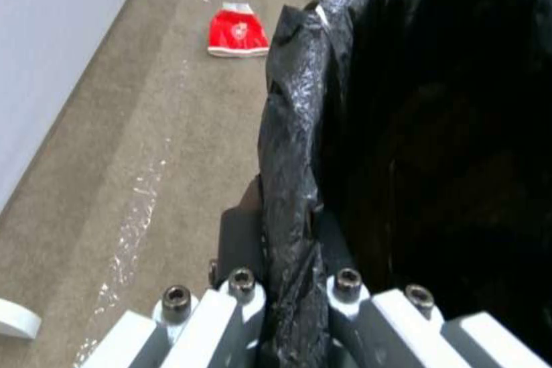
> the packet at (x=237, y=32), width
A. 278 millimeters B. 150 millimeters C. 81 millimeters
B.
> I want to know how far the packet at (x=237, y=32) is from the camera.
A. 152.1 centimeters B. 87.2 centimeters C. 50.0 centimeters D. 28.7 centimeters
B.
